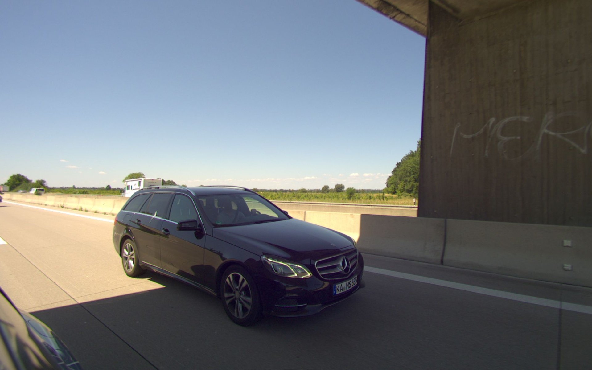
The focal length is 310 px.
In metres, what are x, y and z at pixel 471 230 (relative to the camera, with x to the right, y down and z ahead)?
(3.30, 0.83, 5.64)

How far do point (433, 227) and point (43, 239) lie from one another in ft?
35.1

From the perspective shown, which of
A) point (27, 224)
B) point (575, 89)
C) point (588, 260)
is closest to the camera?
point (588, 260)

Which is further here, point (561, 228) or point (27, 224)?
point (27, 224)

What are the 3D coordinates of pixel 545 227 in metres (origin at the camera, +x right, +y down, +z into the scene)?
(4.11, 0.69, 4.97)

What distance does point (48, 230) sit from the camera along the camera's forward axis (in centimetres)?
1131

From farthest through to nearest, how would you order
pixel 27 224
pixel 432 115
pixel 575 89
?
1. pixel 27 224
2. pixel 432 115
3. pixel 575 89

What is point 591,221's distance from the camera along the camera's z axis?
208 inches

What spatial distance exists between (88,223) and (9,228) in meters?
2.66

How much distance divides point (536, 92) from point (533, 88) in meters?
0.13

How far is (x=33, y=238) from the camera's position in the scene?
363 inches

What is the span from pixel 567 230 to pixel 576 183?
116 centimetres

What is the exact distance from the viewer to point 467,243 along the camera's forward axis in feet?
18.6

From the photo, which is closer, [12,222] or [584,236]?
[584,236]

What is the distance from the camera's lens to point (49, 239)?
30.4ft

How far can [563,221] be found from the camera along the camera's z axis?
5.53 metres

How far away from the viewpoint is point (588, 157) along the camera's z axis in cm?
527

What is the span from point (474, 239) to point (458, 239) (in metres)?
0.26

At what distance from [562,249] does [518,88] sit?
116 inches

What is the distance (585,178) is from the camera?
5.32 meters

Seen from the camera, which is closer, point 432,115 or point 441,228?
point 441,228

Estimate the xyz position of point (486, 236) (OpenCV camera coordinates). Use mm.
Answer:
(3470, 906, 5479)

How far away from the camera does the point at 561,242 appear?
4.81 m
